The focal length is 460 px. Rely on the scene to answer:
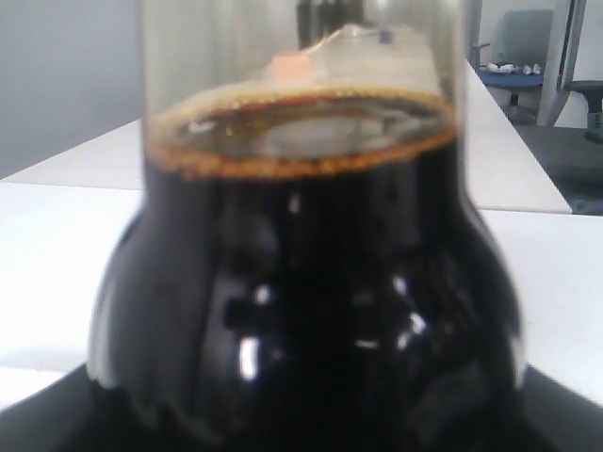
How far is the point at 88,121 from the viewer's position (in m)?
1.241

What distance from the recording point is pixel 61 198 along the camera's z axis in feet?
1.809

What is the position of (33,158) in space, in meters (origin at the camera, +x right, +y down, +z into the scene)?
(-0.622, -0.108, 1.092)

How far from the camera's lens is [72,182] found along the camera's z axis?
60.5 centimetres

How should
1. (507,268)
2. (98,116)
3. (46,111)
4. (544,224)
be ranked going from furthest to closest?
(98,116), (46,111), (544,224), (507,268)

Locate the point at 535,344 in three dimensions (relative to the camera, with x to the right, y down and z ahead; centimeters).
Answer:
(14.3, 8.5, 28.5)

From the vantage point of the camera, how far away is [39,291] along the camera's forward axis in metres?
0.367

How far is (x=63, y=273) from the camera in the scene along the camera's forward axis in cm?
39.0

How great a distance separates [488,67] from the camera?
2.640m

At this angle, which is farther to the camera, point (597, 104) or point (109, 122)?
point (597, 104)

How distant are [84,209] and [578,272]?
0.478 m

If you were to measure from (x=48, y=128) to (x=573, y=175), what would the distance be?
5.055 ft

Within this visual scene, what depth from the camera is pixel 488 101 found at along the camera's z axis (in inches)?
36.72

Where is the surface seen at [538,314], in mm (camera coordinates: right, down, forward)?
(158, 73, 311)

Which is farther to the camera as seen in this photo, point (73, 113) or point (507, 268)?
point (73, 113)

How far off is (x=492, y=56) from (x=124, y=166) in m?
2.591

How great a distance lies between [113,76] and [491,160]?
1.088 meters

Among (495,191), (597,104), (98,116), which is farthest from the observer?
(597,104)

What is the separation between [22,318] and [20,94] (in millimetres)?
883

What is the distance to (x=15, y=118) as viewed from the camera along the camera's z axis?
103.5 cm

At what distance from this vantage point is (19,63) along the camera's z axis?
1.030 m

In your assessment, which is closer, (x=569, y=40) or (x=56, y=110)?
(x=56, y=110)

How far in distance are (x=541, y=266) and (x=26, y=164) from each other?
1.089m
